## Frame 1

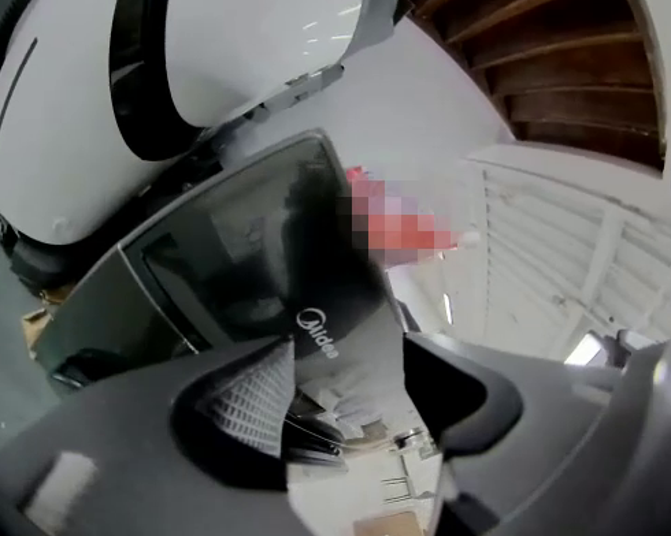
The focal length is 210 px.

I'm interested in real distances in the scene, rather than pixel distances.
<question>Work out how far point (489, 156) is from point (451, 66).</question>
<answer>98 cm</answer>
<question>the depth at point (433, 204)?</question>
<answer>287 cm</answer>
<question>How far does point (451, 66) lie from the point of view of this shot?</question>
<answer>90 cm</answer>
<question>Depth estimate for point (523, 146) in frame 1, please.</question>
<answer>107 cm</answer>
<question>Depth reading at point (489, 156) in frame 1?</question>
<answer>150 cm</answer>
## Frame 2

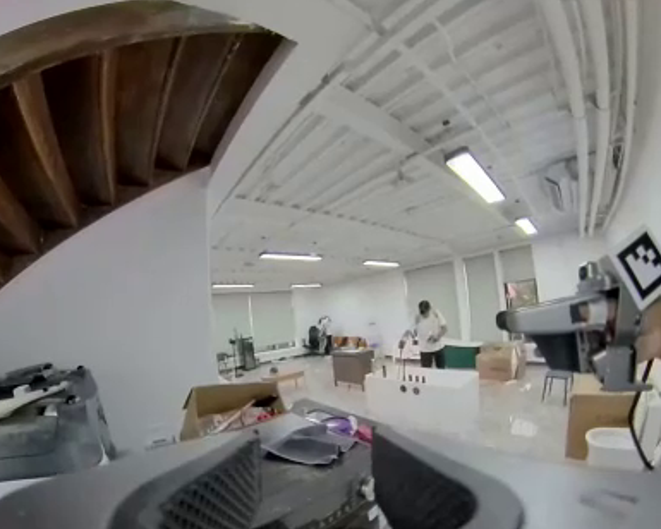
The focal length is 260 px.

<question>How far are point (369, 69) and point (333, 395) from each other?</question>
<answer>448 cm</answer>
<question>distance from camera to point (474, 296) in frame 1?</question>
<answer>360 cm</answer>
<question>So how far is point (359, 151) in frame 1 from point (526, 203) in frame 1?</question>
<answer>182 cm</answer>
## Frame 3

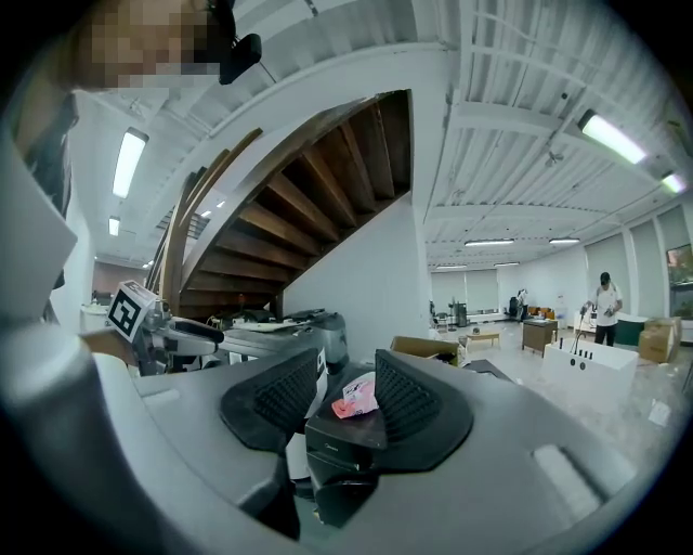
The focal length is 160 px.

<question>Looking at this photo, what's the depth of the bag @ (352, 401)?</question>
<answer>47 cm</answer>
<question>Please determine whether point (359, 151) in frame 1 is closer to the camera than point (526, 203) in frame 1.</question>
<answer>yes</answer>
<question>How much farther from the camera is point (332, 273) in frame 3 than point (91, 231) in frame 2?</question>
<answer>69 cm</answer>
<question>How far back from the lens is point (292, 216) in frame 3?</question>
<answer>126 cm</answer>
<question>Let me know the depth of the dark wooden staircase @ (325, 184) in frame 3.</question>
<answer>111 cm</answer>
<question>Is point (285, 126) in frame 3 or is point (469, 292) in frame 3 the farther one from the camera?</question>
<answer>point (469, 292) in frame 3</answer>
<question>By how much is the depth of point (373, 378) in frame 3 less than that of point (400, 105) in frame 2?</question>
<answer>110 cm</answer>
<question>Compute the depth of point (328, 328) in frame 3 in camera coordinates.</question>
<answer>137 cm</answer>
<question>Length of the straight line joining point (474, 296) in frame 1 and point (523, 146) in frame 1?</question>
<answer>321 cm</answer>
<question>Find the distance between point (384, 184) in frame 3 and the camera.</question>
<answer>153 cm</answer>
